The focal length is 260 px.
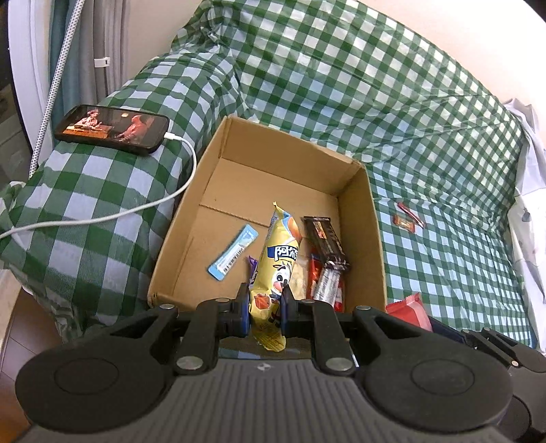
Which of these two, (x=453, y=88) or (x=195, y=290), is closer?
(x=195, y=290)

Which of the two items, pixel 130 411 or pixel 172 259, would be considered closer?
pixel 130 411

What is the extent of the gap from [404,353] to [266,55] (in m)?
0.70

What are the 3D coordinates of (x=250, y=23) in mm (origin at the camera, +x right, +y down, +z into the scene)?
(-40, -533, 503)

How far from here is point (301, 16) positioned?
0.48m

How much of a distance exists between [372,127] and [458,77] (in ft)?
1.22

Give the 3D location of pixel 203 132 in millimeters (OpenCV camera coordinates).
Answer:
(-116, -176, 435)

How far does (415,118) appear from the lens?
631mm

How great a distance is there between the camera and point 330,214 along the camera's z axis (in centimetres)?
50.8

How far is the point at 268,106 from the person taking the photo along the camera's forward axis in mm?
663

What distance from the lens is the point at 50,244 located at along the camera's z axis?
179 mm

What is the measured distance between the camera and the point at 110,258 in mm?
226

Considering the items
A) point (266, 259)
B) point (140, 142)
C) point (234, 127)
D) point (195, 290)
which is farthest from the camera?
point (234, 127)

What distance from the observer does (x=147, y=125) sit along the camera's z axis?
11.65 inches

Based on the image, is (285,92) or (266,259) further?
(285,92)

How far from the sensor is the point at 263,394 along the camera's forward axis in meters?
0.05

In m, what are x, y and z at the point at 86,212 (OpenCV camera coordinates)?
(-0.188, -0.016, 0.218)

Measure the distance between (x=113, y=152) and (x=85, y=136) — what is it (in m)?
0.05

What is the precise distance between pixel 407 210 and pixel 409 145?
8.70 inches

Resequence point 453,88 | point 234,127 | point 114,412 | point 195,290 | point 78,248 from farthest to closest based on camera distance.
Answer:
point 453,88 → point 234,127 → point 195,290 → point 78,248 → point 114,412

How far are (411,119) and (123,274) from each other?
815mm

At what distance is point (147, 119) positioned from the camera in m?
0.30

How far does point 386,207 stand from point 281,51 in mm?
503
